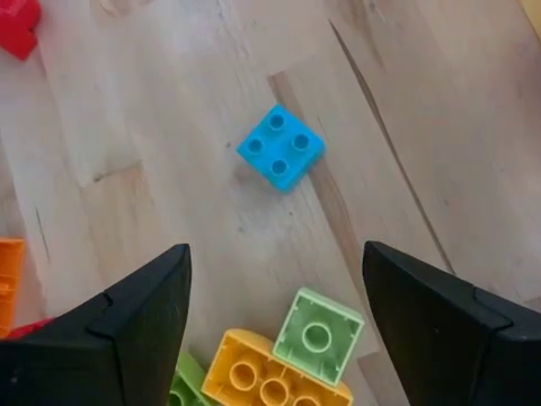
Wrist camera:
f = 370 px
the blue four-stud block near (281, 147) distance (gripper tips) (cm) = 8.5
